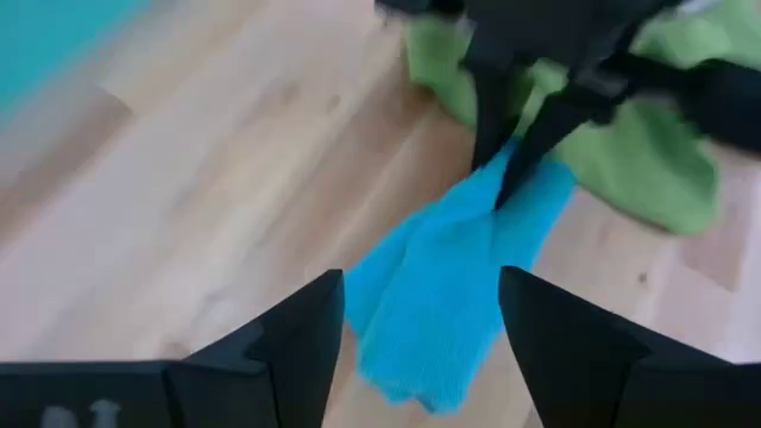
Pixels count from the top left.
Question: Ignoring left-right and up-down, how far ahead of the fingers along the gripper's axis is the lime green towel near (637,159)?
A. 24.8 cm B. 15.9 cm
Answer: B. 15.9 cm

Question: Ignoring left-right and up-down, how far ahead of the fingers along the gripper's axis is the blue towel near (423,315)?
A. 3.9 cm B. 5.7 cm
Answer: B. 5.7 cm

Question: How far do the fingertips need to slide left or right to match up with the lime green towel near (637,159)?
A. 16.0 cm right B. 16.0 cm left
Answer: A. 16.0 cm right

